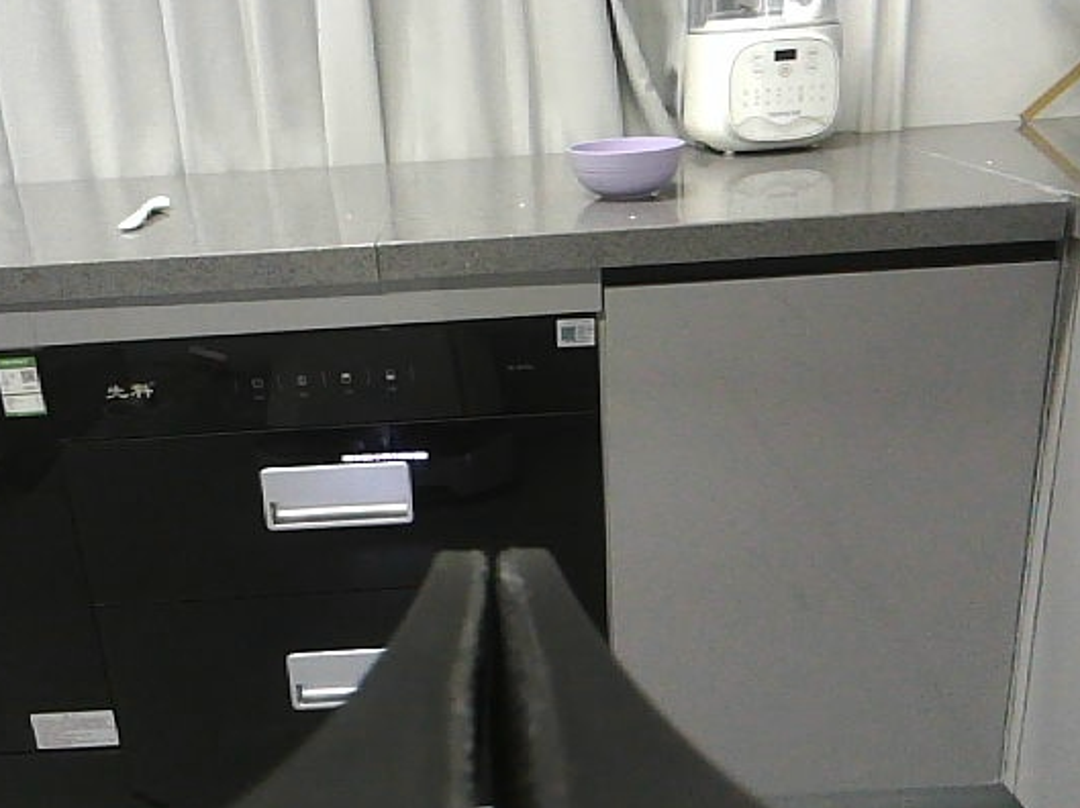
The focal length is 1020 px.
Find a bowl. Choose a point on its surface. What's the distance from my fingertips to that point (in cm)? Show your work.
Where the fingertips would meet: at (497, 626), depth ≈ 12.0 cm
Bowl: at (629, 168), depth ≈ 112.0 cm
Ahead = object depth - fingertip depth = 112.0 - 12.0 = 100.0 cm
Right of the fingertips ≈ 14.6 cm
Down from the fingertips ≈ -25.3 cm
Total distance = √(ahead² + right² + down²) = √(100.0² + 14.6² + (-25.3)²) = 104.2 cm
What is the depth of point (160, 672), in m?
1.216
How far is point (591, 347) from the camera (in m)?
1.076
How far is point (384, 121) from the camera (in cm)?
162.3
